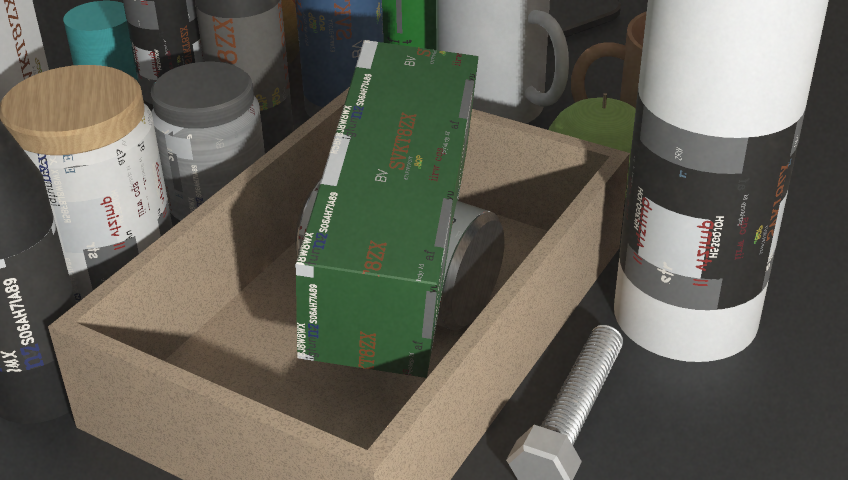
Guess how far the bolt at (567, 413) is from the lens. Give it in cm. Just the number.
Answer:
61.0
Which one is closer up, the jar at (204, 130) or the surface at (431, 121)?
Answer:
surface at (431, 121)
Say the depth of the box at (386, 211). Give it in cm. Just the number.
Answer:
58.8
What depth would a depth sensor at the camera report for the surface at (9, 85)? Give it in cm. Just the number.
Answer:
70.5
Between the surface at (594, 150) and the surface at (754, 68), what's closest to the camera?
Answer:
surface at (754, 68)
